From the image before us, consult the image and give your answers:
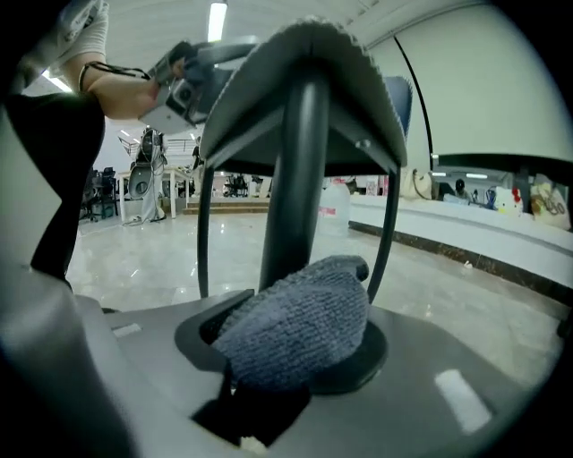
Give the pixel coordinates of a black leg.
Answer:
(295, 197)

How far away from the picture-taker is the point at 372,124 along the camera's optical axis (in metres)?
0.112

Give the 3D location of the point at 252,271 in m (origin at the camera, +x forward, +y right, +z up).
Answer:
(0.554, -0.132, -0.190)

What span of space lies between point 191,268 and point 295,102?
2.208ft

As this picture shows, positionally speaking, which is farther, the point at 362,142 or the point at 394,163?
the point at 394,163

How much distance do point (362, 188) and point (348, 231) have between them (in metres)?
0.623

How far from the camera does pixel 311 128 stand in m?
0.079

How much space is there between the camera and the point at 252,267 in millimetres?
590

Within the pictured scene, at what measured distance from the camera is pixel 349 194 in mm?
1132

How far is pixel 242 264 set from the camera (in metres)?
0.612

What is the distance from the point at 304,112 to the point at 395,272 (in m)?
0.758

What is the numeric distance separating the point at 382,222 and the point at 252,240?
3.889ft

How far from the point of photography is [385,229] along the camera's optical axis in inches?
10.75

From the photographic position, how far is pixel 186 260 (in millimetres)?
588

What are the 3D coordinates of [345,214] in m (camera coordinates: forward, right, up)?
(1.120, 0.533, 0.111)

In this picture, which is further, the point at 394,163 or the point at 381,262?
the point at 381,262

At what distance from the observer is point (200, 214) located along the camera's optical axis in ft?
0.987

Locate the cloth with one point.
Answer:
(300, 323)

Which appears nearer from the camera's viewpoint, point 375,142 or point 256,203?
point 375,142
